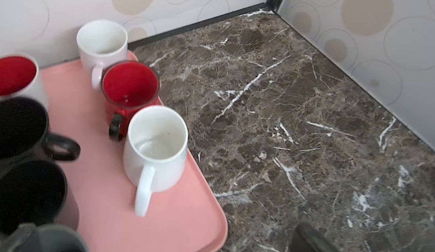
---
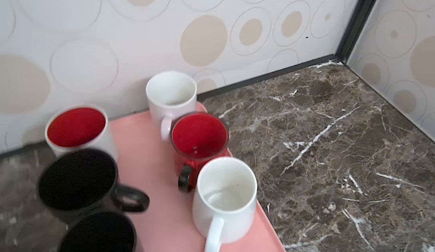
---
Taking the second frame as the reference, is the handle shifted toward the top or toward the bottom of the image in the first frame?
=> toward the top
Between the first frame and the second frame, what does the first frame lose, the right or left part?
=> left
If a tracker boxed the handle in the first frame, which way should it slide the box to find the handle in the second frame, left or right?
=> right
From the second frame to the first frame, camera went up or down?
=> down
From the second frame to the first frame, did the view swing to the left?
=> no
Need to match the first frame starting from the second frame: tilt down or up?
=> down
